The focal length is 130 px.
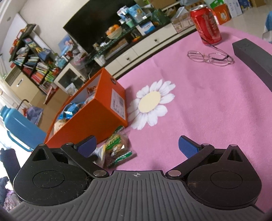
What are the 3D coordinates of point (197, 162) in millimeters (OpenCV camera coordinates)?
(35, 34, 64)

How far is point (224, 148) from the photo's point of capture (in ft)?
0.439

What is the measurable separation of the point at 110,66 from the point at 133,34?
1.648 feet

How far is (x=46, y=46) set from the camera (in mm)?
1693

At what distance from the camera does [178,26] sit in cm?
121.6

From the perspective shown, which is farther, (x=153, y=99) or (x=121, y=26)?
(x=121, y=26)

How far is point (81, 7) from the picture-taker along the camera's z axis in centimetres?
121.0

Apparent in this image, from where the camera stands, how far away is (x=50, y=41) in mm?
1704

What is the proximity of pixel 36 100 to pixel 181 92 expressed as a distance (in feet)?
8.579

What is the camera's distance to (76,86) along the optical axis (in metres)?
1.799

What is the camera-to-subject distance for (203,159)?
0.067 meters

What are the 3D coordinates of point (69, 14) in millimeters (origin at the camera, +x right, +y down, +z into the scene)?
(-1168, -1538, 1461)

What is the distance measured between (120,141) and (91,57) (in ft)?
5.293

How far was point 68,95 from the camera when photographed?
5.358ft

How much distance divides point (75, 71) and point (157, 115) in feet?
5.755

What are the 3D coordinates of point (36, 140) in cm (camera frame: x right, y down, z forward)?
(-50.1, 17.2, 45.2)

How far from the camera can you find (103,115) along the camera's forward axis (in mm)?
253

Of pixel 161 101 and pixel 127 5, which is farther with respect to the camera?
pixel 127 5

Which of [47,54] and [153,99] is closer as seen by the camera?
[153,99]

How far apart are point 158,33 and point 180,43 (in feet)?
3.544

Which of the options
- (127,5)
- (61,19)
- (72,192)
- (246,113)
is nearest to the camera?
(72,192)

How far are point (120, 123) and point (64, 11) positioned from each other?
2.342 m

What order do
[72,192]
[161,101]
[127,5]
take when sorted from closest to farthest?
[72,192], [161,101], [127,5]
